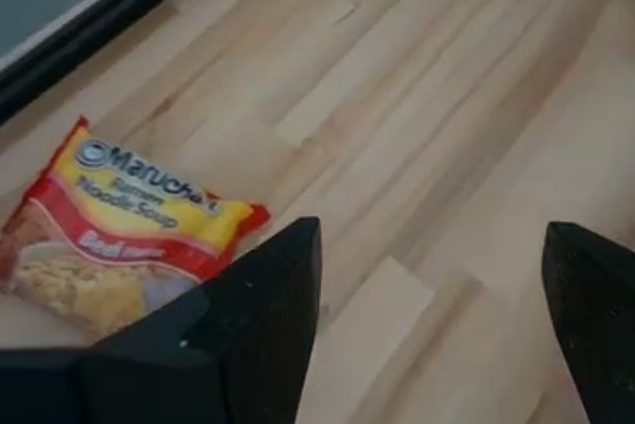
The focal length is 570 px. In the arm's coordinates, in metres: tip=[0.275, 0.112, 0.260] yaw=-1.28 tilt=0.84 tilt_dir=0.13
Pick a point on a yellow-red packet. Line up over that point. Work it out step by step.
Yellow-red packet: pixel (114, 224)
Spot straight below the gripper: (331, 380)
Gap right in the picture ~ -0.132 m
Gap up in the picture ~ 0.078 m
Picture right, in the arm's axes = (cos(yaw), sin(yaw)) = (cos(-1.28), sin(-1.28)) = (0.287, -0.958)
Picture up, in the arm's axes = (-sin(yaw), cos(yaw)) = (0.958, 0.287)
Move = gap right * picture right + gap up * picture up = -0.132 * (0.287, -0.958) + 0.078 * (0.958, 0.287) = (0.037, 0.149) m
Target = tip + move = (0.275, 0.112) + (0.037, 0.149) = (0.312, 0.261) m
Distance to move = sqrt(0.037**2 + 0.149**2) = 0.154 m
Lined up before moving (within 0.02 m)? 0.154 >= 0.02, so no
